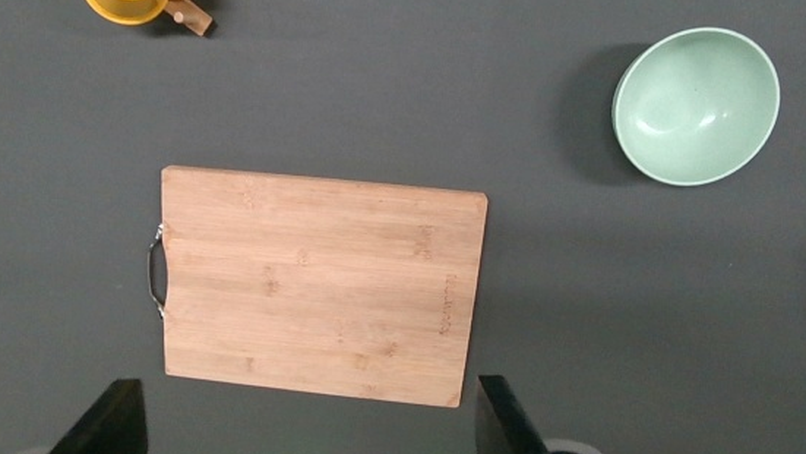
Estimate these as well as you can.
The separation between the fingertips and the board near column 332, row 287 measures 16.8in.
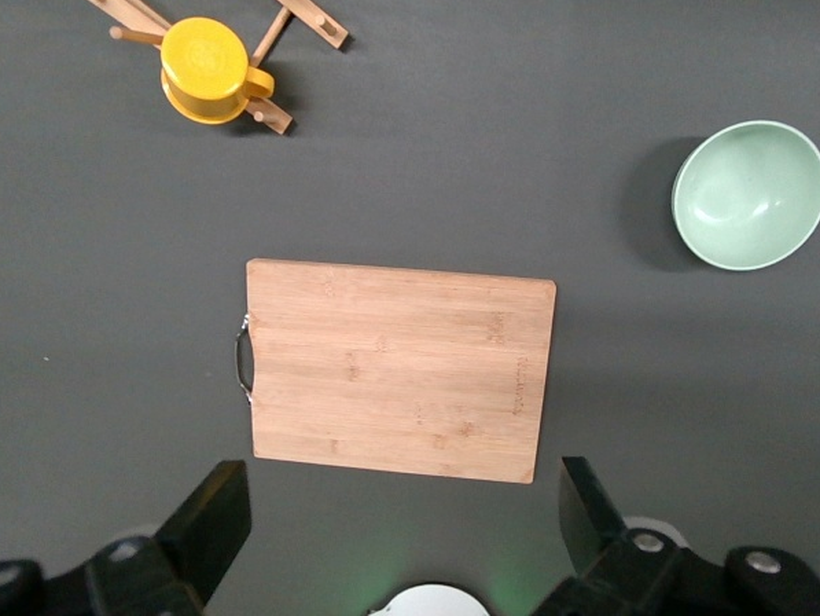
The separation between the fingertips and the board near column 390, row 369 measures 16.7in.
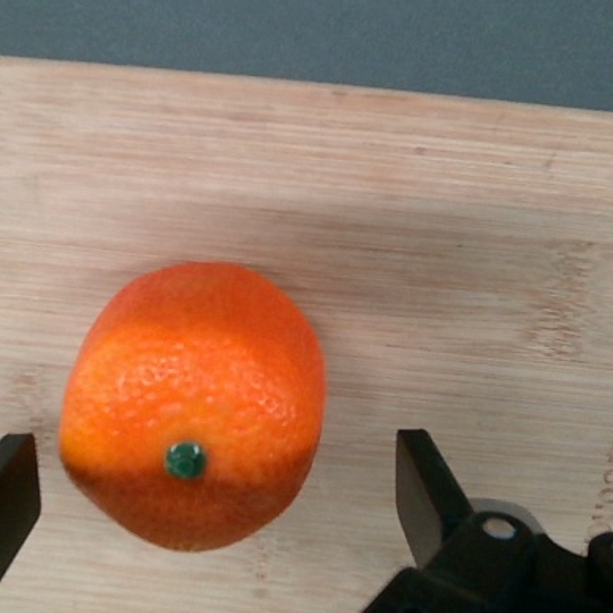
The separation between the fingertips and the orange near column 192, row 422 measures 1.6in.
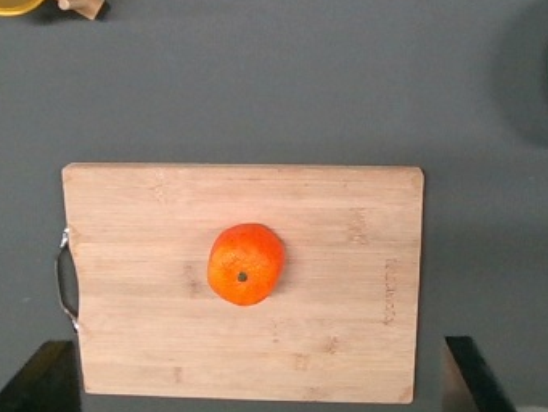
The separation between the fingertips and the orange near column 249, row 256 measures 14.4in.
